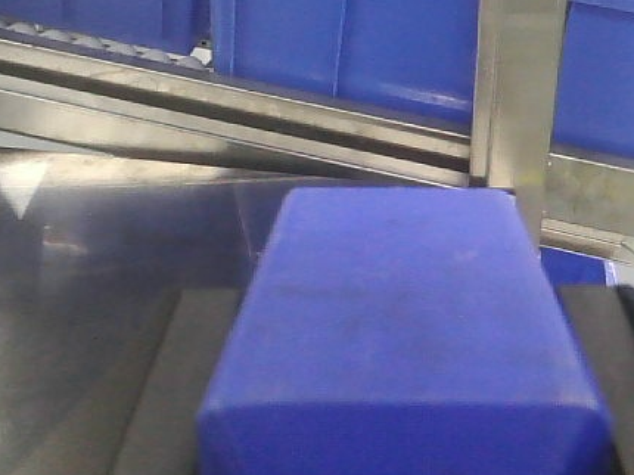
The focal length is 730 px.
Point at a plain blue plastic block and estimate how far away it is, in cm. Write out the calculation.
Pixel: (403, 375)
Edge pixels: (224, 351), (578, 351)
Span in pixels = 578 − 224 = 354 px
True span ≈ 3.9 cm
Distance from the camera = focal length × true span / span in pixels = 730 × 3.9 / 354 = 8.0 cm
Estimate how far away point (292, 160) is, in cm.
65.2
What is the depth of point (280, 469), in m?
0.075
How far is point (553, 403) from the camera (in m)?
0.073
